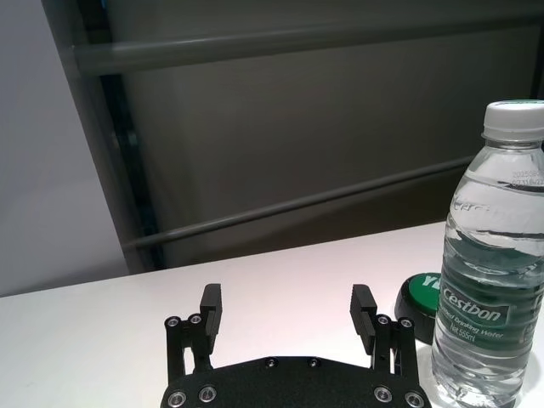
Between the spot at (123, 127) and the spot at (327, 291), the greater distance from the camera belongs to the spot at (123, 127).
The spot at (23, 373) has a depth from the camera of 13.4 in.
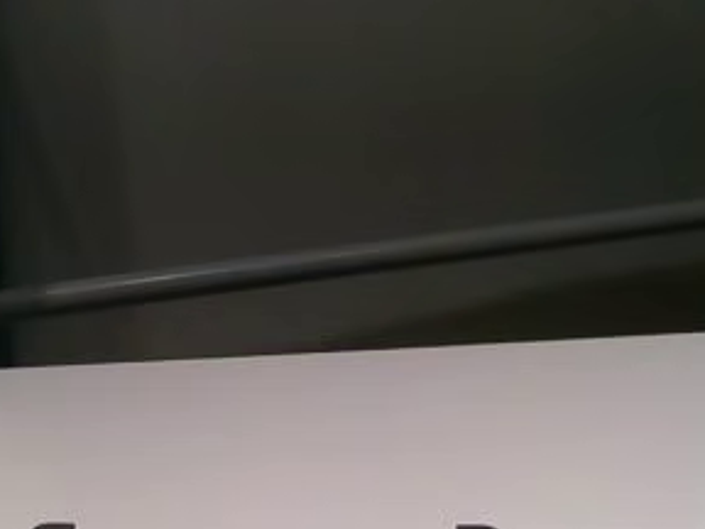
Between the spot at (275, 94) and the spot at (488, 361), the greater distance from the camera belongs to the spot at (275, 94).
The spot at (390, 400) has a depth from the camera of 17.5 in.
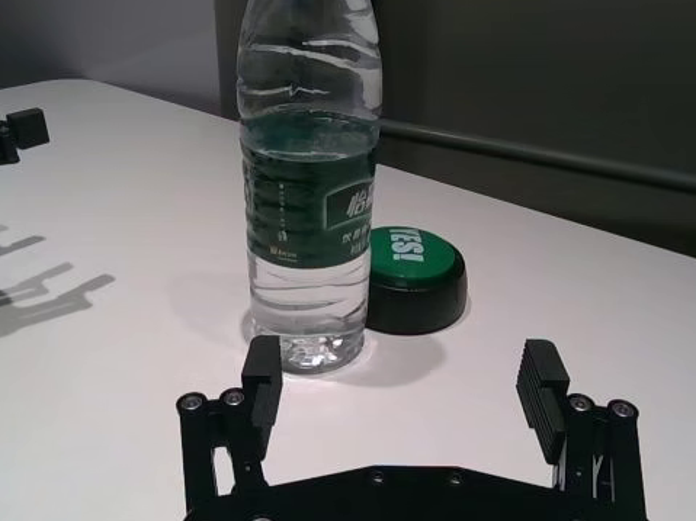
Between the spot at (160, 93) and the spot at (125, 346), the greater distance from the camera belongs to the spot at (160, 93).
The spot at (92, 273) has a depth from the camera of 14.7 in.
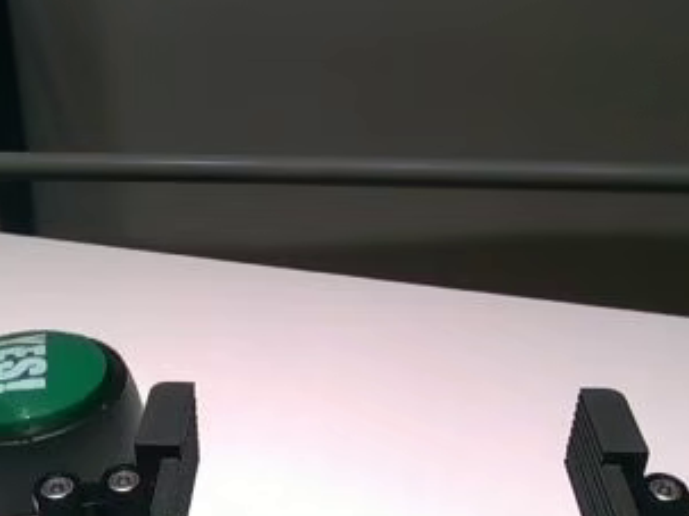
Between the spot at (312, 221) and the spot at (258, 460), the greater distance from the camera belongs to the spot at (312, 221).
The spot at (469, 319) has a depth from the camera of 16.0 in.
